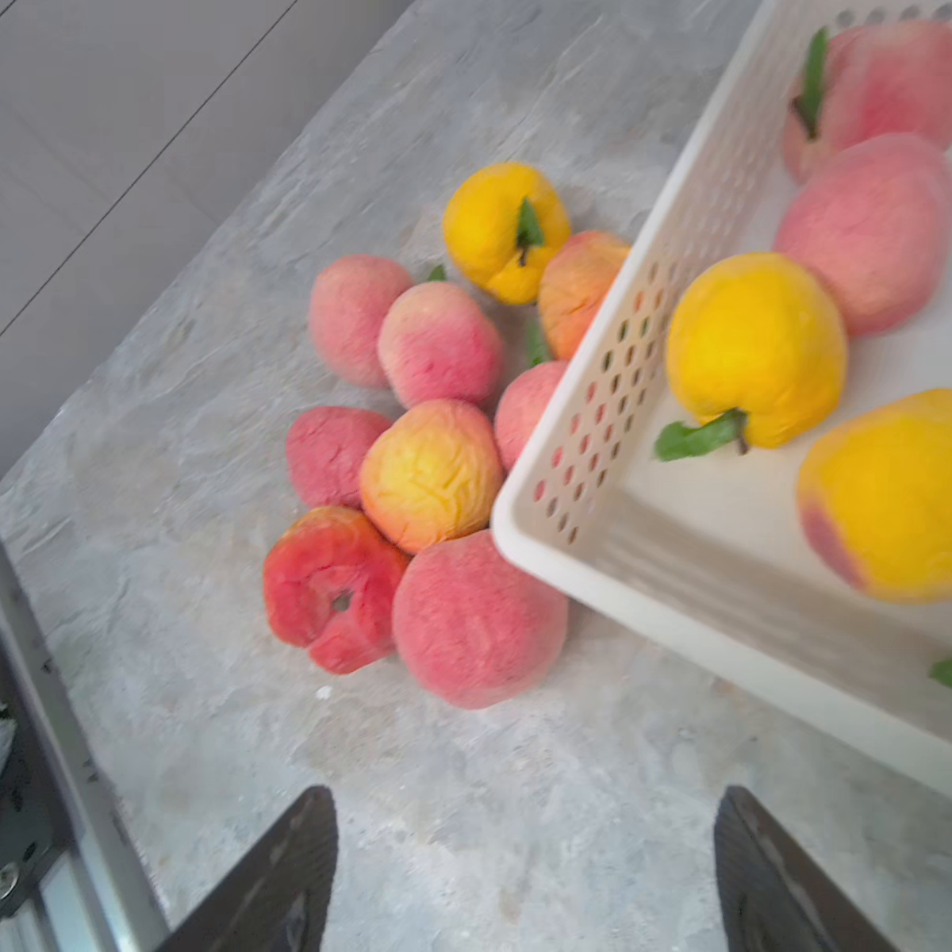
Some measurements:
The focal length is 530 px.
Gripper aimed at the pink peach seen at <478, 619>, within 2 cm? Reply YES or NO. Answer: NO
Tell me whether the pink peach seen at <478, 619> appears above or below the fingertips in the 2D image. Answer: above
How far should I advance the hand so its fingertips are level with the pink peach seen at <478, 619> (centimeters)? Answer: 10.4 cm
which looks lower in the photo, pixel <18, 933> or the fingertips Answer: pixel <18, 933>
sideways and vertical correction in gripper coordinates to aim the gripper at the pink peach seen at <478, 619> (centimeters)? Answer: 1.9 cm left, then 4.3 cm down
